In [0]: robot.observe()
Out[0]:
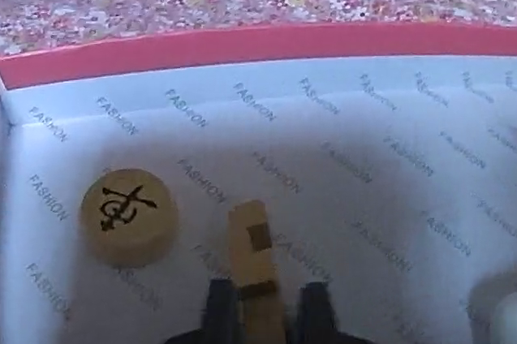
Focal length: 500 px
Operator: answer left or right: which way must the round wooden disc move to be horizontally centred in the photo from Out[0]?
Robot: right
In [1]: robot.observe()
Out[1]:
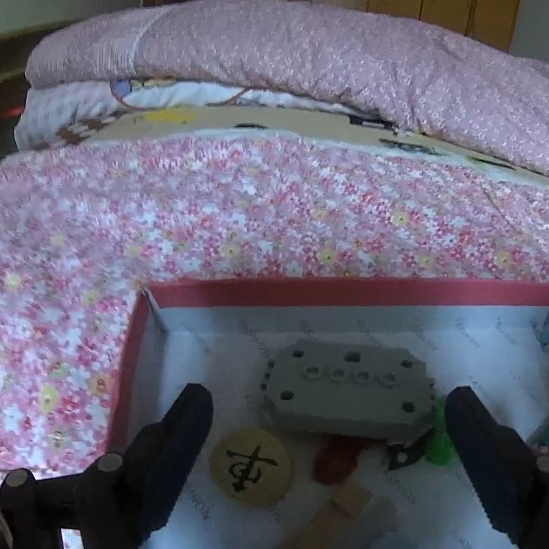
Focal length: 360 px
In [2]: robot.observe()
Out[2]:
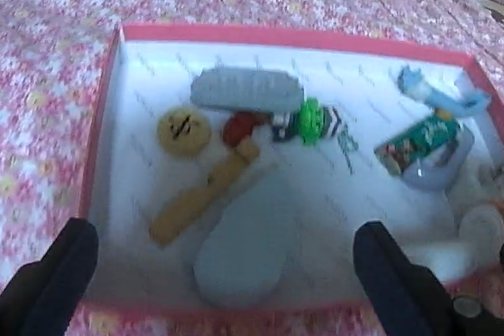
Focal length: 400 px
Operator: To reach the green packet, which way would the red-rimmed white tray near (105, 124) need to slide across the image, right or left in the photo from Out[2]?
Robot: right
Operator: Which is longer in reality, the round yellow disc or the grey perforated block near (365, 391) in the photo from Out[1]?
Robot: the grey perforated block
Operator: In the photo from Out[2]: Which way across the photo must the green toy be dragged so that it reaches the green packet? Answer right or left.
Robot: right
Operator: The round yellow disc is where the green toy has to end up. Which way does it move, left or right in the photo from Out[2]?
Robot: left
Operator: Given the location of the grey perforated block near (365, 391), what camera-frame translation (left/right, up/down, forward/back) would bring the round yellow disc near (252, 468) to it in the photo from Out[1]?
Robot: right: 0.041 m / up: 0.024 m / forward: 0.019 m
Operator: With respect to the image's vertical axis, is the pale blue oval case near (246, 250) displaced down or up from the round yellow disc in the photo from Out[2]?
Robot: down
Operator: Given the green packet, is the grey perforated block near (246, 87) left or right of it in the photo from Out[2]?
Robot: left
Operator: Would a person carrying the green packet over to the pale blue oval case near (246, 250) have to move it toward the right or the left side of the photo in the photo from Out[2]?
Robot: left
